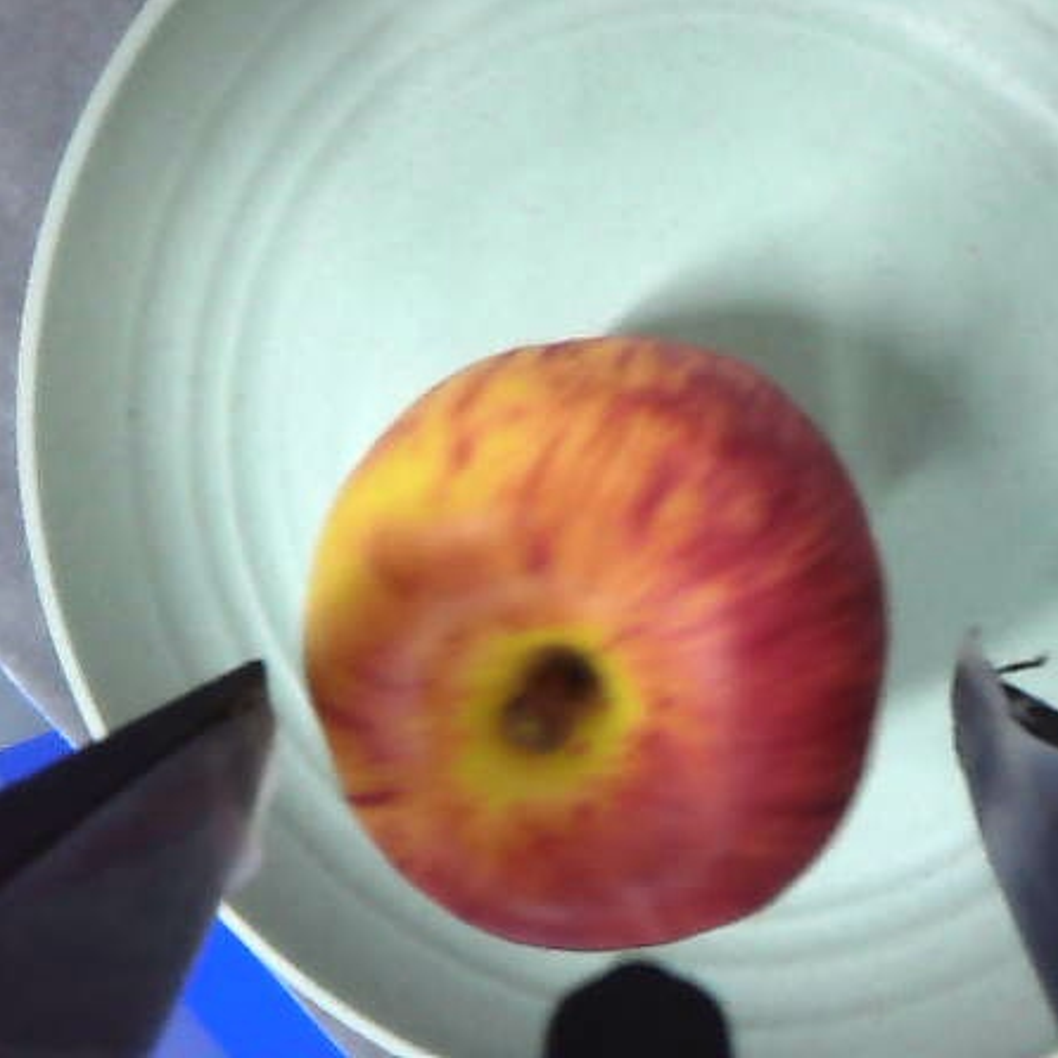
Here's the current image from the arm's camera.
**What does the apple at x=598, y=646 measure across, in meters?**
0.064 meters

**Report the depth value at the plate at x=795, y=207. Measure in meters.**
0.157 meters

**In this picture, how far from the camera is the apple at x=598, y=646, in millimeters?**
110 millimeters

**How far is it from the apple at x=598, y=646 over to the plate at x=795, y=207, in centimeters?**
8.0 centimeters

